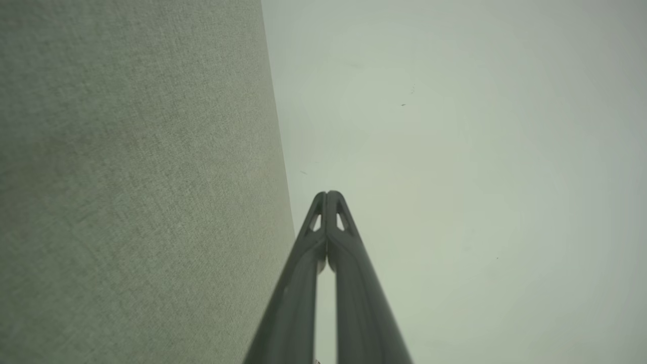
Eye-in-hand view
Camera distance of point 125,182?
0.144 metres.

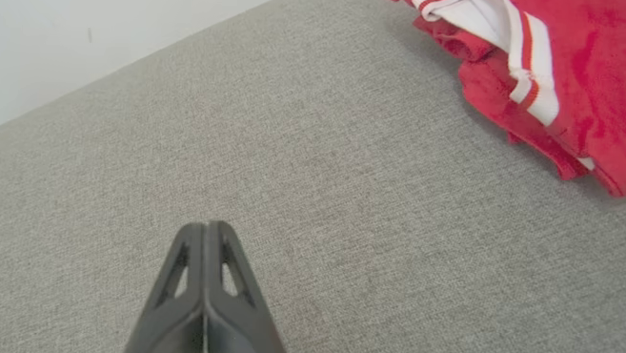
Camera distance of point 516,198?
0.206 metres.

